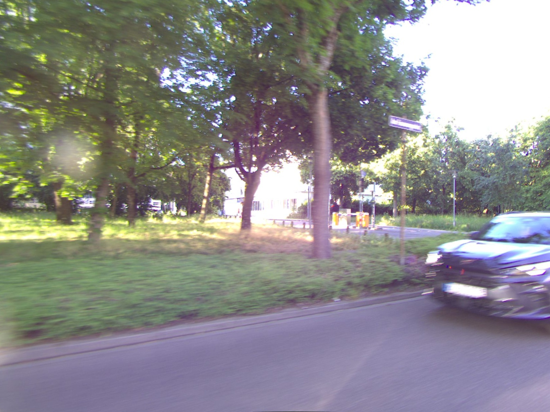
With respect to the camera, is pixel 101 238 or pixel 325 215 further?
pixel 101 238

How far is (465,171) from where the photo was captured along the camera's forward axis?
3356 cm

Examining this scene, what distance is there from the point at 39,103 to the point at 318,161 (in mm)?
6459

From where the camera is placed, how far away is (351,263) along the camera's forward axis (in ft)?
21.5

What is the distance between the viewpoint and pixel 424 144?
31.8m

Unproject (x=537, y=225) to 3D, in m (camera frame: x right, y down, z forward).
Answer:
(4.87, 0.35, 5.98)

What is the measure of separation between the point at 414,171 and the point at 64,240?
2898 centimetres

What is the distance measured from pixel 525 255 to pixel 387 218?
2724 centimetres

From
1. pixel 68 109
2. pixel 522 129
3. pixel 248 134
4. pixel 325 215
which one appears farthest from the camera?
pixel 522 129

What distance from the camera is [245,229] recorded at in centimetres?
1415

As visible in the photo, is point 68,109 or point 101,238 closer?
point 68,109

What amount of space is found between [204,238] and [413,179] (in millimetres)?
25685

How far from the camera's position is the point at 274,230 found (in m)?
14.0

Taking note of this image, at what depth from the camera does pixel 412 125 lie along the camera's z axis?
6.96m

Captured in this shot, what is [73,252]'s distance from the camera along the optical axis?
32.0 feet

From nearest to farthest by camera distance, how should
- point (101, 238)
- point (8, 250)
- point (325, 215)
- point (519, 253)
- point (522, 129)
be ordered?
point (519, 253) → point (325, 215) → point (8, 250) → point (101, 238) → point (522, 129)

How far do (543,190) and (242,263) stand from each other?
3211 centimetres

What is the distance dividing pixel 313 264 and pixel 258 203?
60.1 metres

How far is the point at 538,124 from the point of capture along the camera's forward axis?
26.8 metres

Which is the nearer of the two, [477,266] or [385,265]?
[477,266]

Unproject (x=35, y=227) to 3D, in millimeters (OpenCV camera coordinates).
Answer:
(-11020, 961, 16372)

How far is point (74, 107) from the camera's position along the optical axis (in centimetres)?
833

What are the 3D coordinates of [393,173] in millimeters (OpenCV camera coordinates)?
(11444, -3030, 32126)
